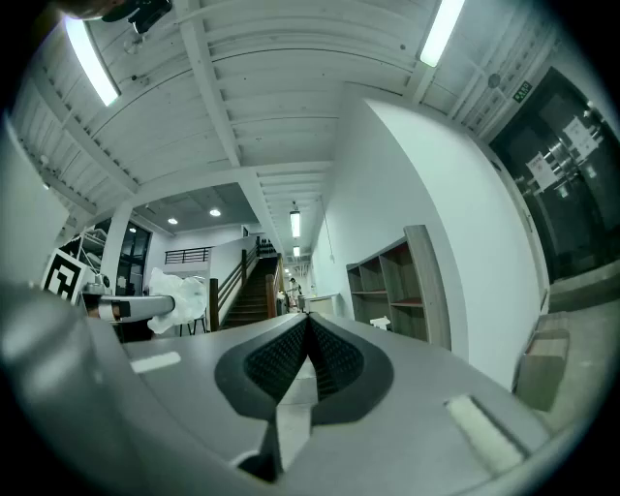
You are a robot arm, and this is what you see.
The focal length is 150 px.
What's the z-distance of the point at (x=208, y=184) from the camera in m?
1.73
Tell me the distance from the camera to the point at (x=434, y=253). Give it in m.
0.54
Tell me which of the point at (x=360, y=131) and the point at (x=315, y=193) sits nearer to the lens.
point at (x=360, y=131)
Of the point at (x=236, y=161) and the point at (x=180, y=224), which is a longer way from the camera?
point at (x=180, y=224)
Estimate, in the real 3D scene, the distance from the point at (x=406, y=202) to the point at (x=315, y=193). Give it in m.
2.19
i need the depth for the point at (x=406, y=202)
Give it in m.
0.69
